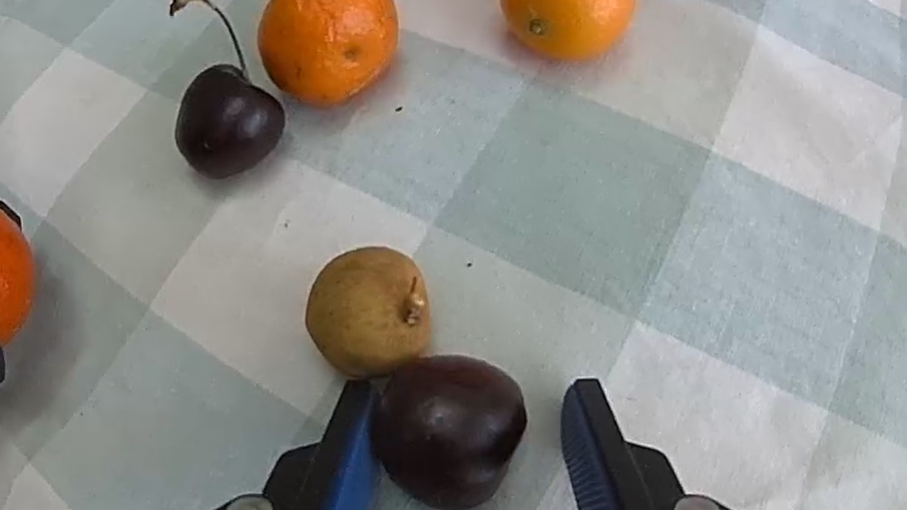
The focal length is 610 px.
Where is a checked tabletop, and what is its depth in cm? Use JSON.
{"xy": [817, 170], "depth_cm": 14.9}
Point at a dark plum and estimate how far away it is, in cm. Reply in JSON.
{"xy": [450, 429], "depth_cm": 10.6}
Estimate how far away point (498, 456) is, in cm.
10.8
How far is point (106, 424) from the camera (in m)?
0.126
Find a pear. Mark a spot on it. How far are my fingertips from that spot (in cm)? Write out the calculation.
Where the fingertips would meet: pixel (474, 411), depth ~ 12.9 cm
Pear: pixel (368, 311), depth ~ 11.9 cm
Forward = object depth - fingertip depth = 11.9 - 12.9 = -1.0 cm
Right of the fingertips ~ -2.1 cm
Down from the fingertips ~ -2.3 cm
Total distance = sqrt(forward**2 + right**2 + down**2) = sqrt((-1.0)**2 + (-2.1)**2 + (-2.3)**2) = 3.3 cm
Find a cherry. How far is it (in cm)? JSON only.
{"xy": [228, 132], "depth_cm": 14.1}
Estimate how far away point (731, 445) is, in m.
0.121
